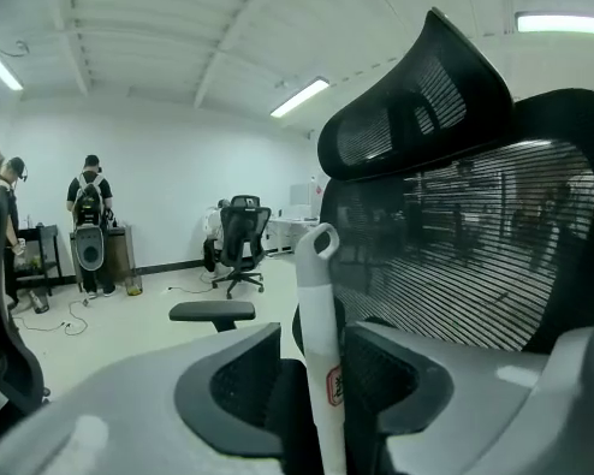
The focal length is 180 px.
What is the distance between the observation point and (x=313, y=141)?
4071 mm

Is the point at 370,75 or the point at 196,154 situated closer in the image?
the point at 370,75

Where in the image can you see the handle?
(319,331)

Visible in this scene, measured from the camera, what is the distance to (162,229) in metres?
2.396

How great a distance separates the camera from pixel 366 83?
6.246 ft

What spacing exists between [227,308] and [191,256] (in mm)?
2689

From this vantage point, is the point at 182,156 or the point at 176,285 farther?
the point at 182,156

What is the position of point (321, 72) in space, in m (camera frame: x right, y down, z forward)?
(0.307, -2.309, 1.990)

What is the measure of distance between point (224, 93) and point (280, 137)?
143.4cm

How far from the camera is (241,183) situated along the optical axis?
3.104 m

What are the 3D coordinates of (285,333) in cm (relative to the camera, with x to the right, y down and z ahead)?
(-9.3, 72.7, 128.1)

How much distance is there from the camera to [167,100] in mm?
2106

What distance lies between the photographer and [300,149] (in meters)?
3.851

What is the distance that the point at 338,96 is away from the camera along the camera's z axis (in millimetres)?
2307

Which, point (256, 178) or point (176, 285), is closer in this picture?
point (176, 285)

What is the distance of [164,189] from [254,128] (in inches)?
76.84

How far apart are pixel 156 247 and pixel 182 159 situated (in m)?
1.376

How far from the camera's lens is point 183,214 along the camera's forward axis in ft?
8.420
